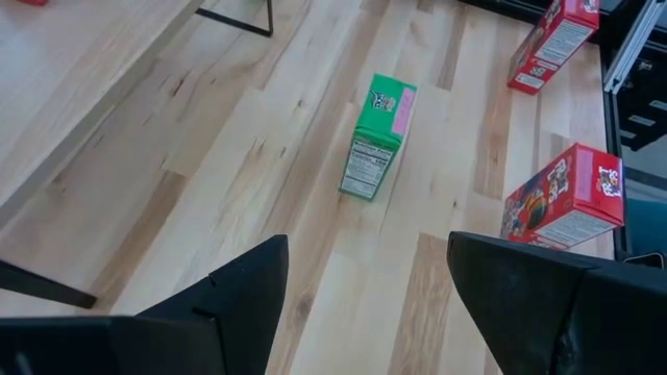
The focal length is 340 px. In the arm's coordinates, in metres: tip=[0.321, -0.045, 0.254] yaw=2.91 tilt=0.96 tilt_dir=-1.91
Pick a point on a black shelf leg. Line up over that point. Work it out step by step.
Black shelf leg: at (22, 281)
Spot straight below the gripper: (308, 361)
Gap right in the image ≈ -0.245 m
Gap up in the image ≈ 0.050 m
Image right, in the arm's axes = (cos(yaw), sin(yaw)) = (cos(2.91), sin(2.91)) = (-0.973, 0.230)
Image up, in the arm's axes = (-sin(yaw), cos(yaw)) = (-0.230, -0.973)
Move = gap right * image right + gap up * image up = -0.245 * (-0.973, 0.230) + 0.050 * (-0.230, -0.973) = (0.227, -0.105) m
Target = tip + move = (0.321, -0.045) + (0.227, -0.105) = (0.548, -0.150) m
Length of the move = sqrt(0.227^2 + (-0.105)^2) = 0.250 m
Already lined up (within 0.02 m)? 0.250 >= 0.02, so no
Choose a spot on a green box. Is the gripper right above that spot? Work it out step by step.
Green box: at (383, 120)
Spot straight below the gripper: (308, 361)
Gap right in the image ≈ 0.045 m
Gap up in the image ≈ 0.170 m
Image right, in the arm's axes = (cos(yaw), sin(yaw)) = (cos(2.91), sin(2.91)) = (-0.973, 0.230)
Image up, in the arm's axes = (-sin(yaw), cos(yaw)) = (-0.230, -0.973)
Move = gap right * image right + gap up * image up = 0.045 * (-0.973, 0.230) + 0.170 * (-0.230, -0.973) = (-0.083, -0.155) m
Target = tip + move = (0.321, -0.045) + (-0.083, -0.155) = (0.238, -0.200) m
Length of the move = sqrt((-0.083)^2 + (-0.155)^2) = 0.176 m
Lined up (within 0.02 m)? 0.176 >= 0.02, so no
